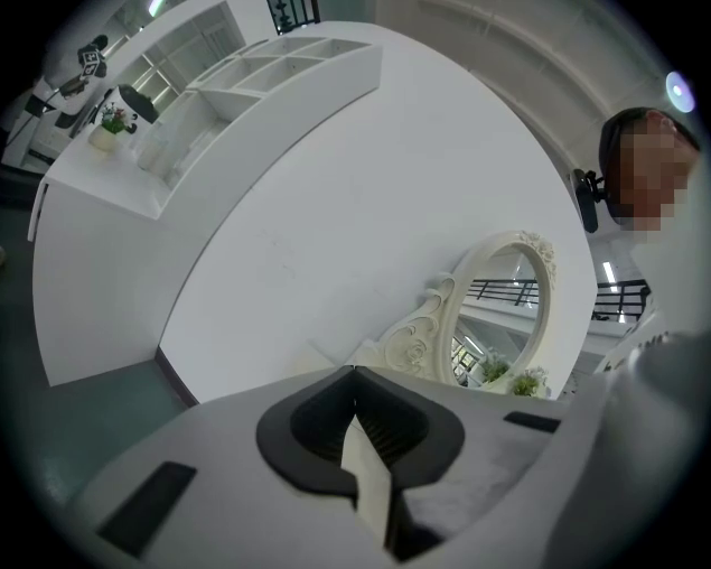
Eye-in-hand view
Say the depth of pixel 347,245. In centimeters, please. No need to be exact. 54 cm
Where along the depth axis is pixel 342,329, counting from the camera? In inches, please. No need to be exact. 21 in
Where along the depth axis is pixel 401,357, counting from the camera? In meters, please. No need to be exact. 0.45 m
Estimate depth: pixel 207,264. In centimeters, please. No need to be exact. 56 cm
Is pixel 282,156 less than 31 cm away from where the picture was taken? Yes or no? no
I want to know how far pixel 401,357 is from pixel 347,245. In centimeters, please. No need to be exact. 38 cm
